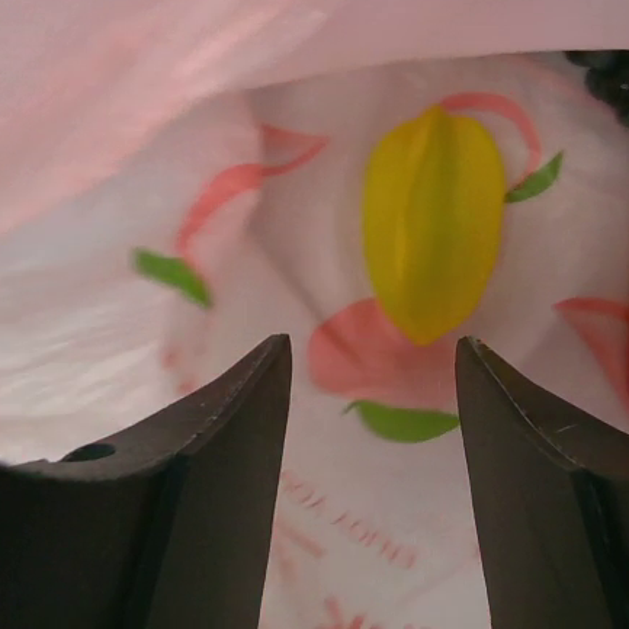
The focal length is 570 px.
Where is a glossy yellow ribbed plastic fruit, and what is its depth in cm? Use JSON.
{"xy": [430, 215], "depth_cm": 22.4}
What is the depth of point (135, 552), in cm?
5.9
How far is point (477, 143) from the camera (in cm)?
23.9
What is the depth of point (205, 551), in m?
0.08
